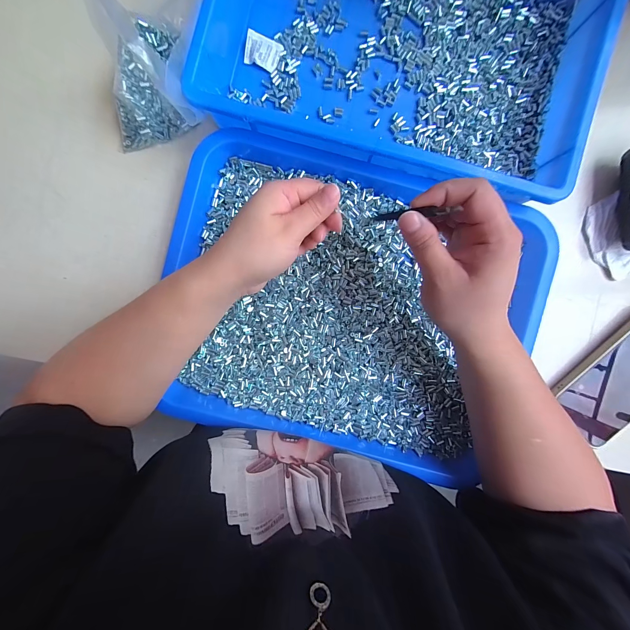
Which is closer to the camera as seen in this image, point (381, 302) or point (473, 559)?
point (473, 559)

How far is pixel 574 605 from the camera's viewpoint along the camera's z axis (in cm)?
17.0

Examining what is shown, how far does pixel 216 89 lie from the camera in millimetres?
301

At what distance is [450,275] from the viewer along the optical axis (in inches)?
7.08

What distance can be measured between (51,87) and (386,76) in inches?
14.20

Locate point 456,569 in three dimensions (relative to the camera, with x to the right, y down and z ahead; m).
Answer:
(0.097, 0.174, 0.188)

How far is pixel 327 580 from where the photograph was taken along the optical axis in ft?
0.542

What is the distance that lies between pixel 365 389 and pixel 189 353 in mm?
180

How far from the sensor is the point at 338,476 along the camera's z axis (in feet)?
0.781

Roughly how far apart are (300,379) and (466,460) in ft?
0.664

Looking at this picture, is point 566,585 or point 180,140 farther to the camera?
point 180,140

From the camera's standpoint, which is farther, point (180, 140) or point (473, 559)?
point (180, 140)

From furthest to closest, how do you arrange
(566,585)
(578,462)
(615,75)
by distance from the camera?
1. (615,75)
2. (578,462)
3. (566,585)

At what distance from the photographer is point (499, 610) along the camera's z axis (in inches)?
6.55

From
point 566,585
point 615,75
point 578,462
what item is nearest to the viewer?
point 566,585

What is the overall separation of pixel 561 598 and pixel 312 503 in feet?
0.546

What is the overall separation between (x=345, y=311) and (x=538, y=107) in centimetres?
29.9

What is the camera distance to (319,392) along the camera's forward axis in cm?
29.7

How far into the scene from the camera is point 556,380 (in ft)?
1.049

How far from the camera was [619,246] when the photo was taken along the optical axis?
304mm

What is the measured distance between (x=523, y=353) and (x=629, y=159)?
0.881ft

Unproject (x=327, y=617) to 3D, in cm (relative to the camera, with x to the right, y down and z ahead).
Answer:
(0.7, 16.3, 14.9)

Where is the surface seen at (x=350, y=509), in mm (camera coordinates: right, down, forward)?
(28, 153, 217)
